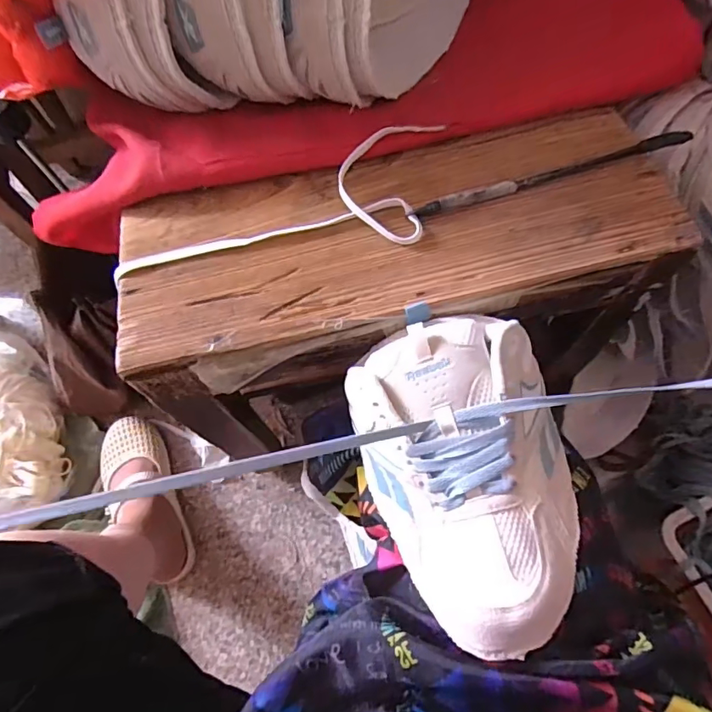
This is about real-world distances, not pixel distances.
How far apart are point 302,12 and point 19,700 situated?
44.3 centimetres

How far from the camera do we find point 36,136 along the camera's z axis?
0.923 meters

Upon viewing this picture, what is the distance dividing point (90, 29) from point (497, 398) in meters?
0.381

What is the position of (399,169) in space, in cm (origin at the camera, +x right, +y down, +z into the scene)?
(3.6, -15.1, 40.3)

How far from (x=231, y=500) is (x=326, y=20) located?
0.643m

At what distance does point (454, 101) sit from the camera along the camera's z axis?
0.423 m

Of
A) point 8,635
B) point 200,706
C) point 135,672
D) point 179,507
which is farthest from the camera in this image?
point 179,507

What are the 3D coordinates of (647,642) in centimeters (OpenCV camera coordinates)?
(17.1, 16.8, 29.2)

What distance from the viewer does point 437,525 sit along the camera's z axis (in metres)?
0.318

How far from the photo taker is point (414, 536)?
33.1 cm

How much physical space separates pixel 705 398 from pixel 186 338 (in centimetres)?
73.4

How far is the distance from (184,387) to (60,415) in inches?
21.04

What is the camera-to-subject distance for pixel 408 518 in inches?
13.25

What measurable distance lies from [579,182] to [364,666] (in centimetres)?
37.6

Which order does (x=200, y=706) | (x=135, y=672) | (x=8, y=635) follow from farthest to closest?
(x=200, y=706), (x=135, y=672), (x=8, y=635)

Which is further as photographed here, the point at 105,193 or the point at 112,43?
the point at 105,193

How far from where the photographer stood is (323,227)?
0.386 meters

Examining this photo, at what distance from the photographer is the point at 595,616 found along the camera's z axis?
312 millimetres

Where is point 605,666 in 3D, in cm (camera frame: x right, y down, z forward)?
(14.1, 17.6, 28.1)

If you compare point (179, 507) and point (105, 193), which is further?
point (179, 507)

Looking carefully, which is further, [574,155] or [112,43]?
[574,155]

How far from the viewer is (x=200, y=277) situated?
370 mm

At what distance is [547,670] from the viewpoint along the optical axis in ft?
0.929
